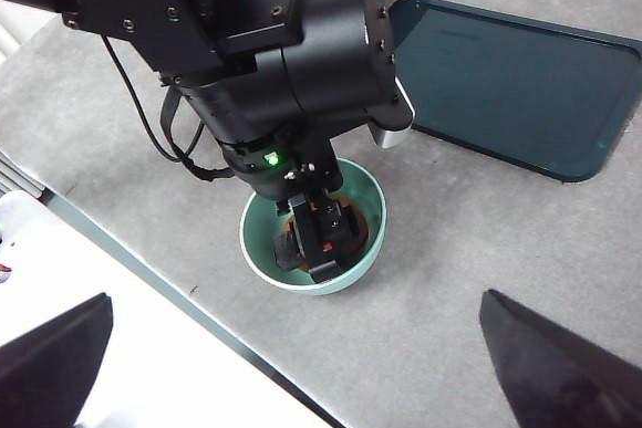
The TCP must translate sideways to align with the dark tray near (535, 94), by twenty-two centimetres to the right.
